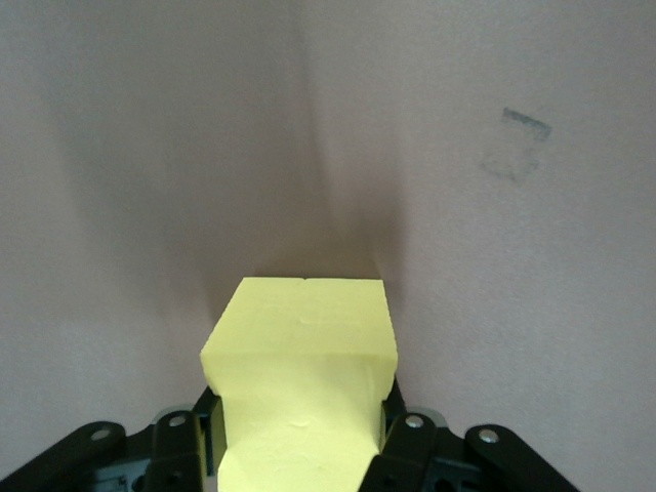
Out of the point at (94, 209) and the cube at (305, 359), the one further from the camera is the point at (94, 209).
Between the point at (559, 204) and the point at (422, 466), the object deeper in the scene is the point at (559, 204).
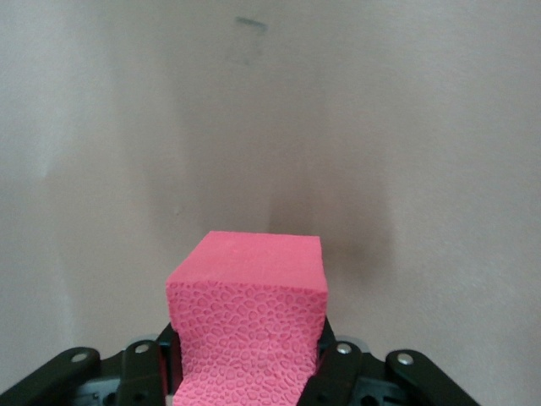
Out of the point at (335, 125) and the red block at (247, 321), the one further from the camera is the point at (335, 125).
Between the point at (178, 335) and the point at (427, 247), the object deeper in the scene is the point at (427, 247).
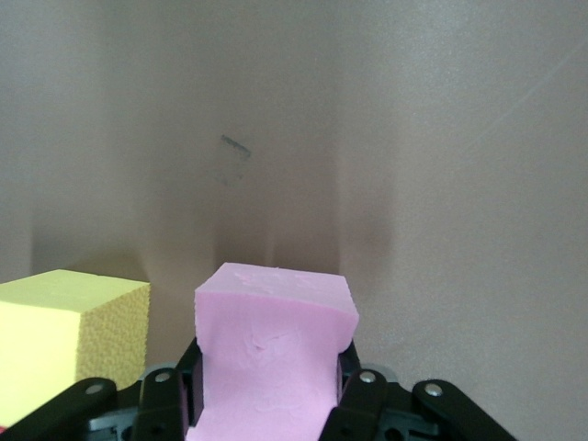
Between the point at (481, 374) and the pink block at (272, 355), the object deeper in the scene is the point at (481, 374).
